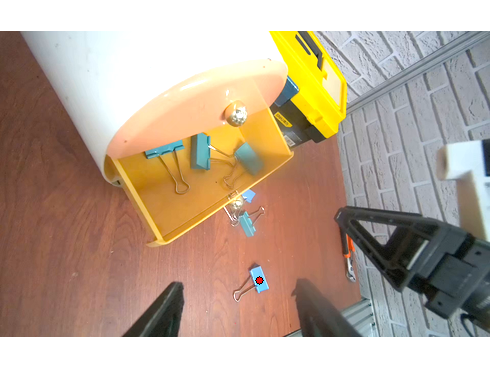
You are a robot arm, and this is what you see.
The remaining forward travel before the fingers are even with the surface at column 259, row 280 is 0.192 metres.
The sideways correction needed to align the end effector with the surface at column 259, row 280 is 0.040 metres right.
